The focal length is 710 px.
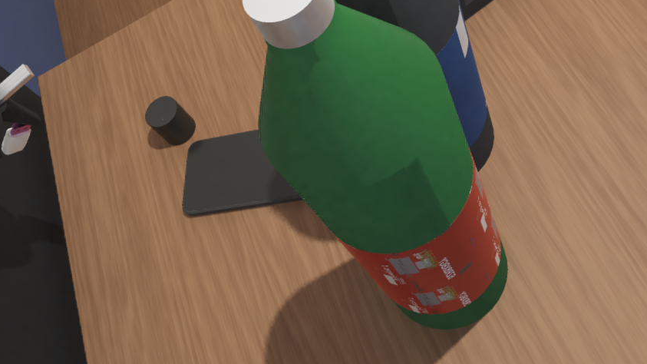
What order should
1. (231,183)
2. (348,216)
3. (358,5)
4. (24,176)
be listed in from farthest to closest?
(24,176), (231,183), (358,5), (348,216)

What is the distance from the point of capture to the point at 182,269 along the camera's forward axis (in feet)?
1.940

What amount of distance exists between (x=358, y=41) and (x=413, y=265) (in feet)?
0.494

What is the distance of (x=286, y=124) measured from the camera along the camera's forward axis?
0.291 meters

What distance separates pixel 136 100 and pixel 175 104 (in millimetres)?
86

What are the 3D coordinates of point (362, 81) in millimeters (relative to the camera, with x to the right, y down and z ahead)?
(15, -39, 275)

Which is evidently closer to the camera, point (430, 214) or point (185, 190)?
point (430, 214)

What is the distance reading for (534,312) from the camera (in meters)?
0.480

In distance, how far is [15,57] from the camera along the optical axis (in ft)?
4.871

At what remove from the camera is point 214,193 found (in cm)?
60.3

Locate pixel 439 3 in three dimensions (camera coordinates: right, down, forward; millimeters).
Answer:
(63, -97, 383)

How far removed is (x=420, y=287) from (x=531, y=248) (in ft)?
0.412

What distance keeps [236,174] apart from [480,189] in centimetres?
26.8

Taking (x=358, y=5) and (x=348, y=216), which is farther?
(x=358, y=5)

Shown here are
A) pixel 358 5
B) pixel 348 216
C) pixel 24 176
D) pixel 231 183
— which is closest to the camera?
pixel 348 216

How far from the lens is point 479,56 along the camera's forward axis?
583 millimetres

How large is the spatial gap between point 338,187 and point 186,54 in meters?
0.443

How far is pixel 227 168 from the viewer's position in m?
0.610

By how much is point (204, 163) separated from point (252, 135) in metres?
0.049

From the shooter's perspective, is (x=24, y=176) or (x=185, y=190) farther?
(x=24, y=176)

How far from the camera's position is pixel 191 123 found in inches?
25.47

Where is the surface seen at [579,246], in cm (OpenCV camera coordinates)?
(17.7, 4.5, 48.9)

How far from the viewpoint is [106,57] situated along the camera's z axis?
28.99 inches
